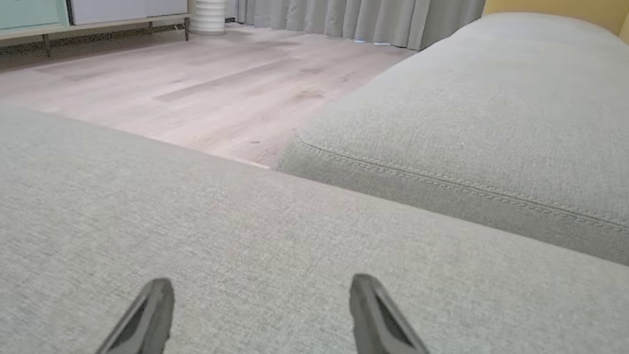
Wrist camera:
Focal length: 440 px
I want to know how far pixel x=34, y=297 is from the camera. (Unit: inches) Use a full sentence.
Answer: In this image, the depth of pixel x=34, y=297 is roughly 5.5 in.
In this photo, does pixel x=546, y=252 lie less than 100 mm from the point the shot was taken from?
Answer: Nope
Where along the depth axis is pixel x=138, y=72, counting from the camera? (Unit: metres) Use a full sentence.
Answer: From the viewpoint of this photo, pixel x=138, y=72 is 2.121 m away.
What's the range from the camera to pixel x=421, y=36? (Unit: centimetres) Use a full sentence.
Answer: The camera is separated from pixel x=421, y=36 by 339.8 cm.
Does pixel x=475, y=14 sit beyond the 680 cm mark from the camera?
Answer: Nope
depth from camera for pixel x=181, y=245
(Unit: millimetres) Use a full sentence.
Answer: Pixel x=181, y=245 sits 183 mm from the camera.
